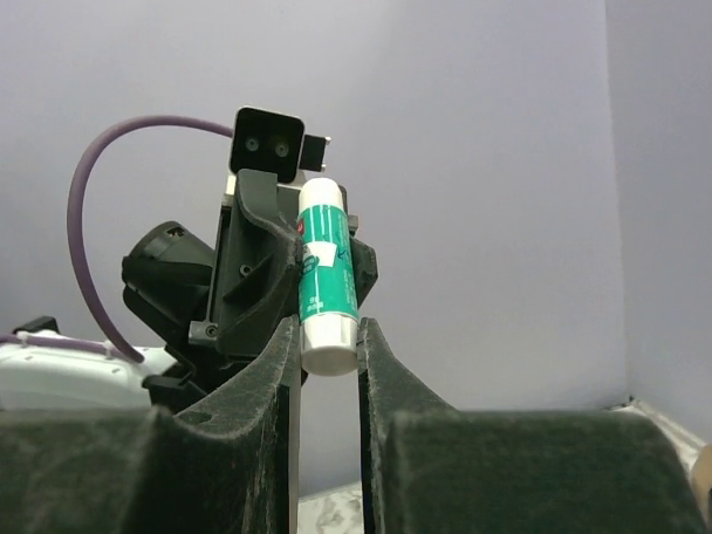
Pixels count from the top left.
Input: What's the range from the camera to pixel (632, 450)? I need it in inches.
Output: I'd say 1.3in.
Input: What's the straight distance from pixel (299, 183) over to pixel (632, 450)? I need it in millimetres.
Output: Best guess: 280mm.
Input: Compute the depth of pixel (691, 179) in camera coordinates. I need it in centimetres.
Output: Roughly 63.6cm from the viewpoint.
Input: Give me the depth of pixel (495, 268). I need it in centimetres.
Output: 77.9cm.
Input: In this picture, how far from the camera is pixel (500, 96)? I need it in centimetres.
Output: Roughly 71.1cm from the viewpoint.
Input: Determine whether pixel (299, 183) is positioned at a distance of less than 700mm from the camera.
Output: Yes.
